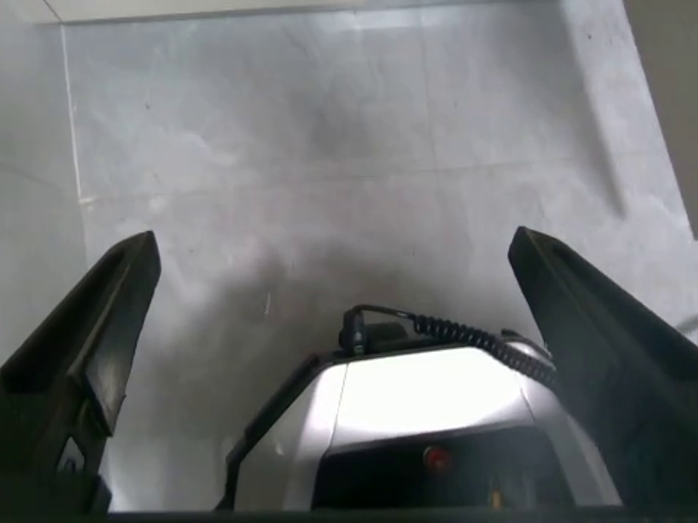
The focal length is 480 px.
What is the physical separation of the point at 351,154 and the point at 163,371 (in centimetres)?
44.1

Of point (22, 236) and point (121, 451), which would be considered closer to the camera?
point (22, 236)

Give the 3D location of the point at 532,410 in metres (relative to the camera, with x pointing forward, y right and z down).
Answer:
(0.521, 0.193, 0.159)

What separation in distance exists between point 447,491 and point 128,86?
0.680m

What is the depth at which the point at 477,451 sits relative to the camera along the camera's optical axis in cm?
51.2

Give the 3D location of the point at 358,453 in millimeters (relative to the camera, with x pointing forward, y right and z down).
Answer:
(494, 8, 201)

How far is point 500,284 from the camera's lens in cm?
80.0

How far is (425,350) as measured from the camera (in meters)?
0.509

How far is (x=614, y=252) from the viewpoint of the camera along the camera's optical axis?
855 millimetres

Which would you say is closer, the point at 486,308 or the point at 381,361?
the point at 381,361

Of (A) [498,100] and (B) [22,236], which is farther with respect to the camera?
(A) [498,100]

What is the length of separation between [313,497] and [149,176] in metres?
0.496

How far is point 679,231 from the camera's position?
0.870 m

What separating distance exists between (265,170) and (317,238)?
0.433 ft

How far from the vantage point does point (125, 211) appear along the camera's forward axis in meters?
0.675

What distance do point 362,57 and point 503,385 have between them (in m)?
0.530

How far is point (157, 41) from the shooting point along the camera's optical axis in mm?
675

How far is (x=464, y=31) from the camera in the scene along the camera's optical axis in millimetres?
786

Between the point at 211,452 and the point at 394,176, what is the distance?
0.517m

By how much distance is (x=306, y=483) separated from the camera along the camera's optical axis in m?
0.483

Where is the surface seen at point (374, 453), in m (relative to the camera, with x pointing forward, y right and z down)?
(0.496, 0.025, 0.202)
